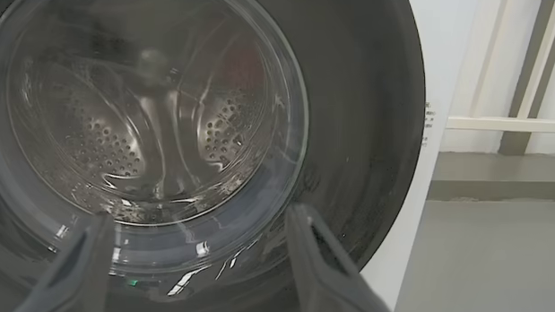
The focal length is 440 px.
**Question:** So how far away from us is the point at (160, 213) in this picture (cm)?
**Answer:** 42.3 cm or so.

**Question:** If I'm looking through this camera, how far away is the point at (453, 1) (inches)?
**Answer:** It's roughly 15.1 in from the lens.

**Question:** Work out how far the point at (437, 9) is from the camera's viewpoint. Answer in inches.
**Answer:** It's 15.1 in away.

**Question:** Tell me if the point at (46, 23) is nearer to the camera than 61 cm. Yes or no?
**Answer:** yes

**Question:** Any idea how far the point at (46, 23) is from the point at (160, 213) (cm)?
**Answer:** My estimate is 20.4 cm.

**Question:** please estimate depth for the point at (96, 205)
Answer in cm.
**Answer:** 40.9 cm from the camera.

